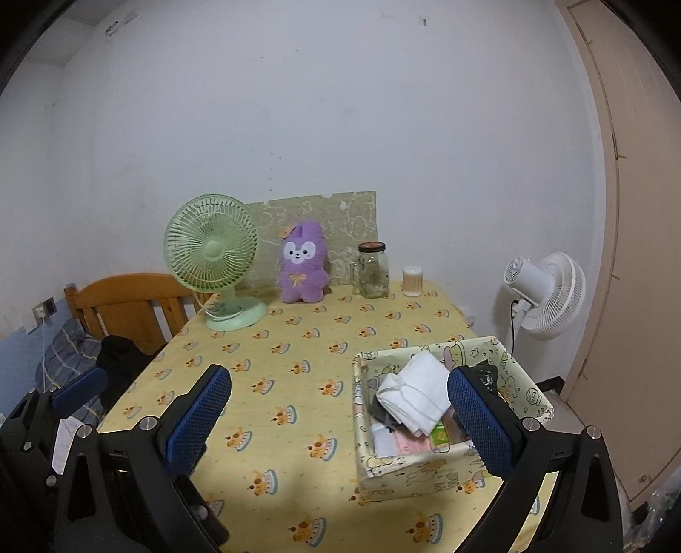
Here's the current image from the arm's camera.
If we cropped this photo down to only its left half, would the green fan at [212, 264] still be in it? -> yes
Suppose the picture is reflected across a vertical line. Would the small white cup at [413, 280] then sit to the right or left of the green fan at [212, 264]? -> left
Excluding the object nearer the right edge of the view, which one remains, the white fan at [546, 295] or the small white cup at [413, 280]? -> the small white cup
